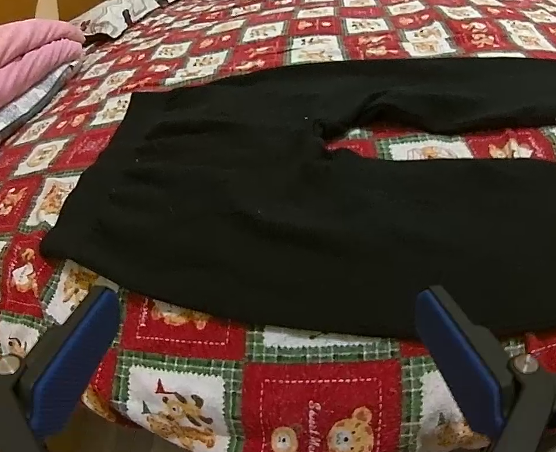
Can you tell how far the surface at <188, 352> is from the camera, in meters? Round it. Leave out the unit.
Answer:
0.22
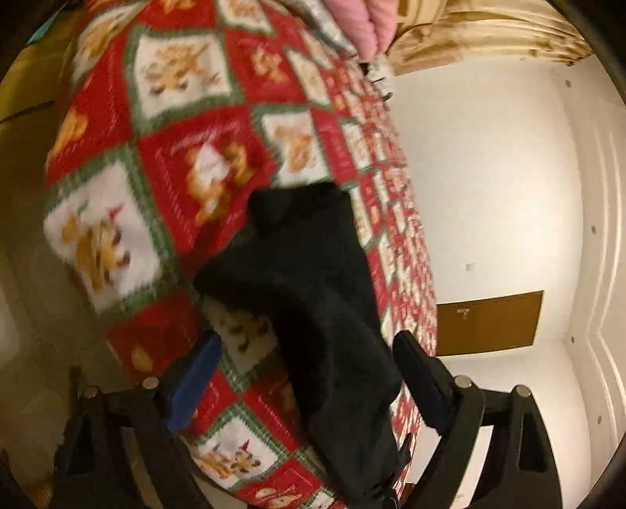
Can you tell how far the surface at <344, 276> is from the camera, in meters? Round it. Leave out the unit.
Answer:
0.20
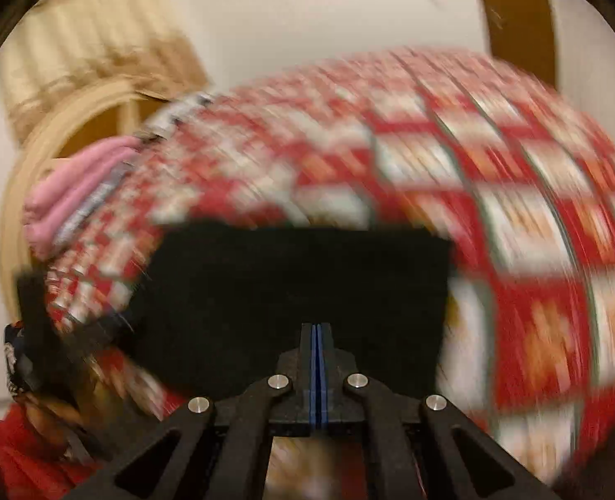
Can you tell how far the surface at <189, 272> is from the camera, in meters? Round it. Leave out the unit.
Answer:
0.24
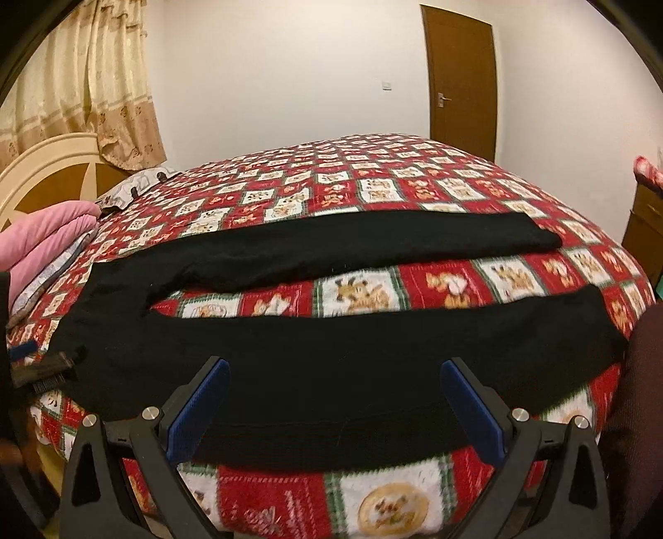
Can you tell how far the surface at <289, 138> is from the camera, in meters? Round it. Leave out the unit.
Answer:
1.96
